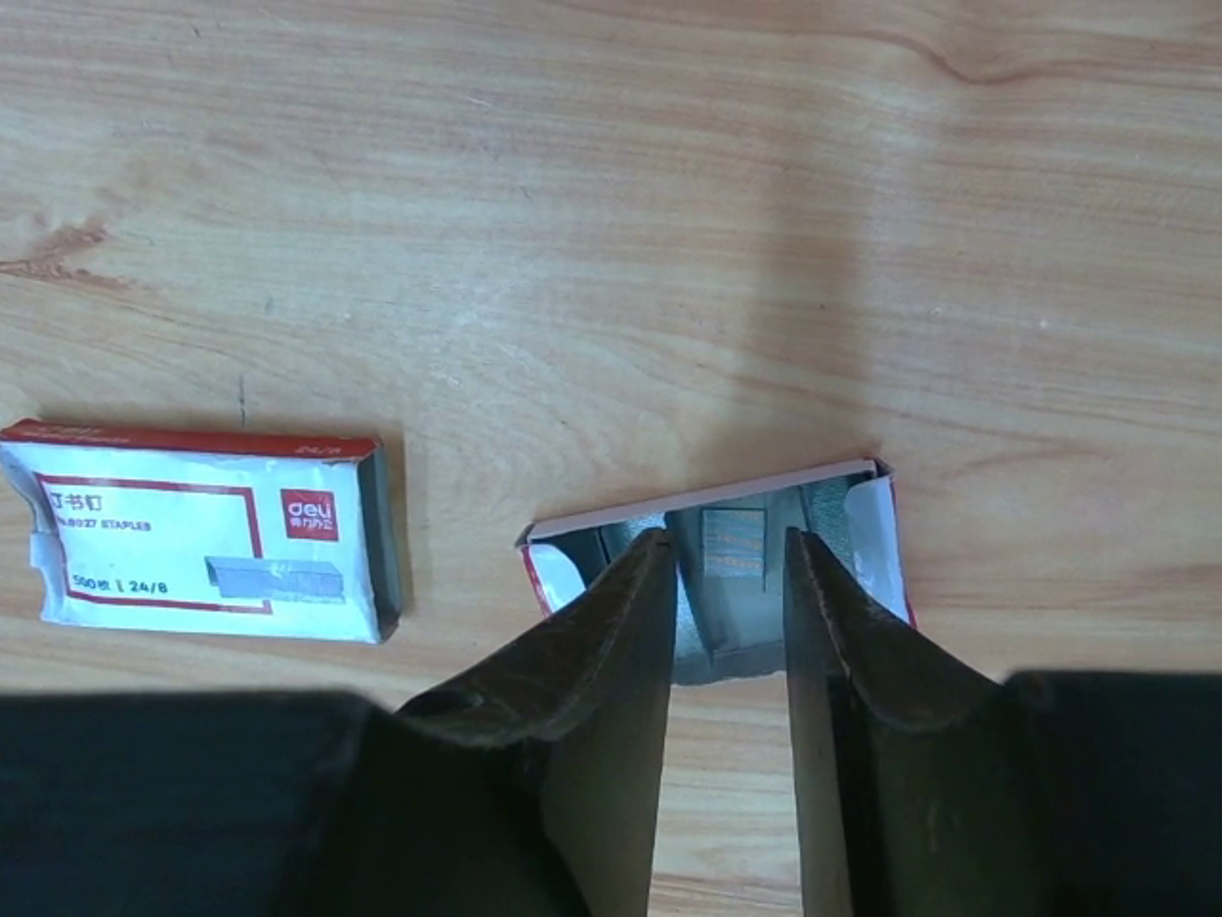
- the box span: 0.07 m.
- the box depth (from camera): 0.15 m.
